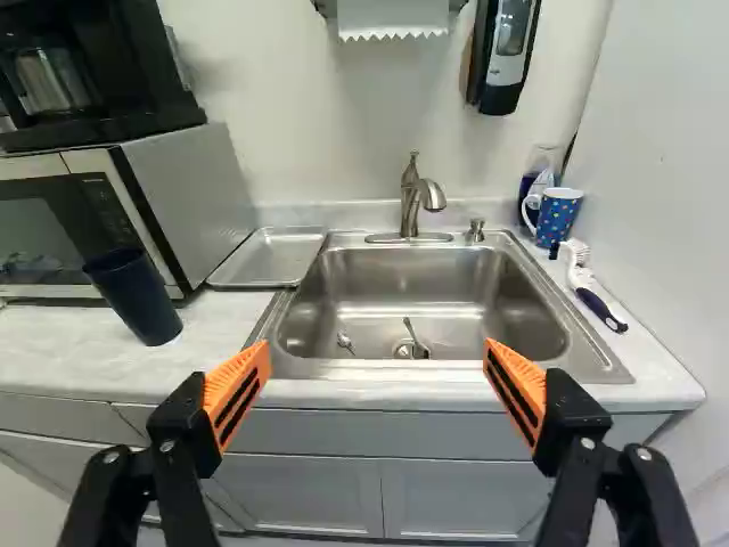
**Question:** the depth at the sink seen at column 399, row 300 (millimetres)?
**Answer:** 846 mm.

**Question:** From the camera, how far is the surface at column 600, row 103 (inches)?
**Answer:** 23.1 in.

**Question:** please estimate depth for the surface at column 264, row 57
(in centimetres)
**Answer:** 66.5 cm.

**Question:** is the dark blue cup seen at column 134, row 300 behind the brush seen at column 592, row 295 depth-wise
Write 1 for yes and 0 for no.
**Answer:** 0

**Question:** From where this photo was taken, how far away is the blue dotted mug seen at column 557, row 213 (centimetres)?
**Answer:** 65.9 cm.

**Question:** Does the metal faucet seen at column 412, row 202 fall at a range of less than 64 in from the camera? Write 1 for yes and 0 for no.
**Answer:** 1

